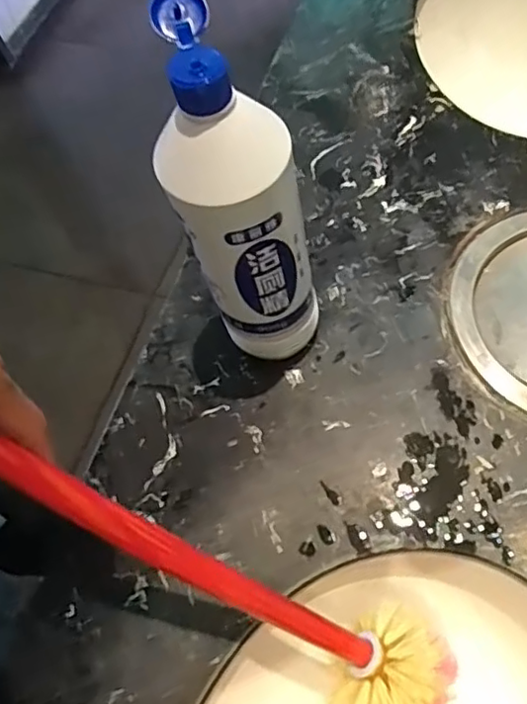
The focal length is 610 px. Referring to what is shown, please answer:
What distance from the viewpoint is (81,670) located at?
0.436m

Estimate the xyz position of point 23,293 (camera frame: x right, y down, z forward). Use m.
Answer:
(-0.507, -0.129, 1.346)

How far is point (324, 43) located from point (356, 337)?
0.365 metres

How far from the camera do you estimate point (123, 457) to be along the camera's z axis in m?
0.494

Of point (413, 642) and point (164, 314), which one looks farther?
point (164, 314)

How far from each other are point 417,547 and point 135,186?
1345mm

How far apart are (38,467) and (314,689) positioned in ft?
1.089

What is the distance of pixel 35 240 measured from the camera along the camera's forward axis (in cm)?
169.5

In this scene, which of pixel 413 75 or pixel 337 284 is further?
pixel 413 75

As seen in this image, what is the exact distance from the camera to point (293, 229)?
0.366 m

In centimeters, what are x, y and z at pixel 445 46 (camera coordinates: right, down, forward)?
(22.8, -38.3, 71.7)

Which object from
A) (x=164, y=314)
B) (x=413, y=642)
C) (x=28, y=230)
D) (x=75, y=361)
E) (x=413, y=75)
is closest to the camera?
(x=413, y=642)

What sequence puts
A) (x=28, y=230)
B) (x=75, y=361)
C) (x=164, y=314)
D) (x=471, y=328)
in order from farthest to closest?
(x=28, y=230), (x=75, y=361), (x=164, y=314), (x=471, y=328)

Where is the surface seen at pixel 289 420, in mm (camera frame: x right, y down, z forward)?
(21, 53, 482)

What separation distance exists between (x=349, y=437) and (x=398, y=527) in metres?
0.075

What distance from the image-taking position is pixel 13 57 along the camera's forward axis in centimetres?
179.3

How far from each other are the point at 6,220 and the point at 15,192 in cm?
9.2

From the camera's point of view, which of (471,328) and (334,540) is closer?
(334,540)

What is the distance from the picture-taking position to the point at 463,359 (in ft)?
1.577

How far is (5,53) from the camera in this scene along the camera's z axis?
1784 millimetres

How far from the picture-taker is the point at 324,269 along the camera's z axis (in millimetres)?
537

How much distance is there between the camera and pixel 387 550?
0.435 m

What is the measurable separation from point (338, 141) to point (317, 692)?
1.619 ft
